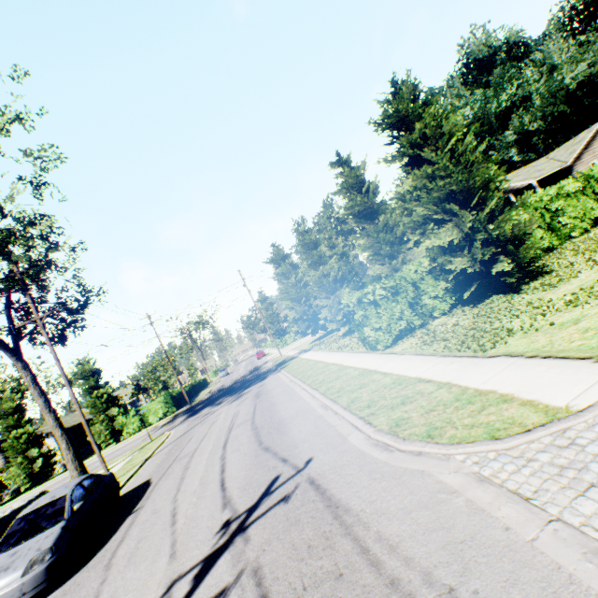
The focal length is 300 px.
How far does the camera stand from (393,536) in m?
3.54

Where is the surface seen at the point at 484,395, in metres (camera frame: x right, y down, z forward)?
(3.32, 1.73, 5.35)

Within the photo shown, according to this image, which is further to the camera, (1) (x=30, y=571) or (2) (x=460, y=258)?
(2) (x=460, y=258)

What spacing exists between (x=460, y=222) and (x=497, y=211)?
1031 centimetres

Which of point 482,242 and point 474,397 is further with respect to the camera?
point 482,242

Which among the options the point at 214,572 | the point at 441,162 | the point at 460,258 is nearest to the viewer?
the point at 214,572

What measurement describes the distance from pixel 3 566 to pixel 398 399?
962 cm

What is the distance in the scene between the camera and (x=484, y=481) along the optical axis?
12.0 ft

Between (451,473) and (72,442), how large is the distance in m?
21.6

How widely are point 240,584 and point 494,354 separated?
645 centimetres

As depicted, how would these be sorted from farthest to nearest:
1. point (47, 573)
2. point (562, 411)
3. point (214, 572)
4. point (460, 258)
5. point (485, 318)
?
1. point (460, 258)
2. point (485, 318)
3. point (47, 573)
4. point (214, 572)
5. point (562, 411)

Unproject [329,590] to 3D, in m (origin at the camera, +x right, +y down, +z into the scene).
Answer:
(0.33, 3.20, 3.28)

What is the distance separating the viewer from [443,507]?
3.58 m

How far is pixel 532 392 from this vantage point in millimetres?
4734

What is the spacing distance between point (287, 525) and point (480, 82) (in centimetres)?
7870

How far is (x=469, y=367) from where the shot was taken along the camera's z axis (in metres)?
6.80

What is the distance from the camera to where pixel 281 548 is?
4328mm

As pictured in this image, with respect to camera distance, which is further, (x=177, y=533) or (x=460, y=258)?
(x=460, y=258)

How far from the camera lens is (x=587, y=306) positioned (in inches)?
279

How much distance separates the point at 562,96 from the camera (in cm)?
3981

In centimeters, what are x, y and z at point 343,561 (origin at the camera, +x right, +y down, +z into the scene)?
(53, 312, 356)

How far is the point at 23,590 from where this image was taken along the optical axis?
6.32 m

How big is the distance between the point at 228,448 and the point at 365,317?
7433mm
